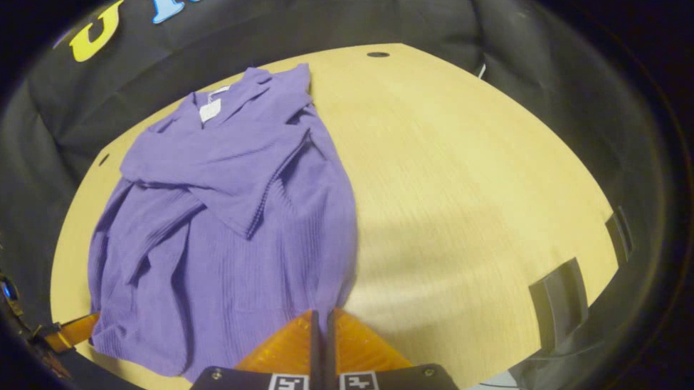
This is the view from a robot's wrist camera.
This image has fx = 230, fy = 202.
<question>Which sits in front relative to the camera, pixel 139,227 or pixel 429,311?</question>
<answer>pixel 429,311</answer>
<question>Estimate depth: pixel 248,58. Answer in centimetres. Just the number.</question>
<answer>50.1</answer>
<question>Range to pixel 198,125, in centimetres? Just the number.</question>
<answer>31.7</answer>
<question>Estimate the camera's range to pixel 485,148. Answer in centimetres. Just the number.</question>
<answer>23.0</answer>
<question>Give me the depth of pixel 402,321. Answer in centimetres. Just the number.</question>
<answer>13.1</answer>
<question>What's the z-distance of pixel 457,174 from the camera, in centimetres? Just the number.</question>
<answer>20.8</answer>
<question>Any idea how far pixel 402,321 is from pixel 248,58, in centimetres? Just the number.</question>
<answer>73.2</answer>
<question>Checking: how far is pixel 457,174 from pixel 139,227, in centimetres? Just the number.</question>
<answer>34.8</answer>
